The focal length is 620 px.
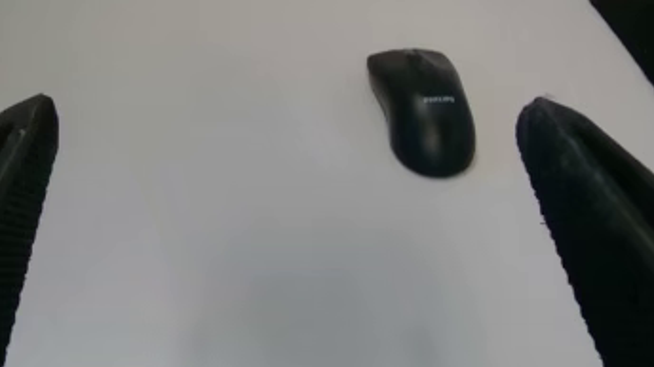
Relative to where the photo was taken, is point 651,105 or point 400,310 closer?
point 400,310

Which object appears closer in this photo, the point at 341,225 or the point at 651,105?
the point at 341,225

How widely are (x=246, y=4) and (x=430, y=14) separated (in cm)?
15.6

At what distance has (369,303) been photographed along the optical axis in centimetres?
34.3

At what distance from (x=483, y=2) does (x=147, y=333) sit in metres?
0.400

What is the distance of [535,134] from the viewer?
0.118 metres

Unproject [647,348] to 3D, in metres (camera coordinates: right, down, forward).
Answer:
(0.043, 0.022, 0.091)

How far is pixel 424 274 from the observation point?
1.177ft

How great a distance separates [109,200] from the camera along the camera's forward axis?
36.5 cm

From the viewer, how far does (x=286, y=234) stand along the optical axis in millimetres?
365

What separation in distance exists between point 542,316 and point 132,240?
0.752 ft

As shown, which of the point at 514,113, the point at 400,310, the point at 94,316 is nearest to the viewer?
the point at 94,316

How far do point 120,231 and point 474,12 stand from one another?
35.2 cm

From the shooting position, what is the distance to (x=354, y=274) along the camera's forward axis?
1.158 feet

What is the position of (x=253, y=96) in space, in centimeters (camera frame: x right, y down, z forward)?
(-5.4, -6.3, 43.9)

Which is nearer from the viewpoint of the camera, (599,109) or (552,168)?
(552,168)

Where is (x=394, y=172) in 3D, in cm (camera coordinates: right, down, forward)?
(4.2, -0.8, 40.6)

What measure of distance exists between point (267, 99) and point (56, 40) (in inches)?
7.08

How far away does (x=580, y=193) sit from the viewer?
0.345 ft

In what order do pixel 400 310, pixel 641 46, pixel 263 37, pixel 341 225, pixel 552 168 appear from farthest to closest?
pixel 641 46 > pixel 263 37 > pixel 341 225 > pixel 400 310 > pixel 552 168

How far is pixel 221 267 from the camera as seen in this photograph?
345 millimetres

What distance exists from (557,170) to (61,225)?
31.0 cm

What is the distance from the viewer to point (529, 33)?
20.57 inches
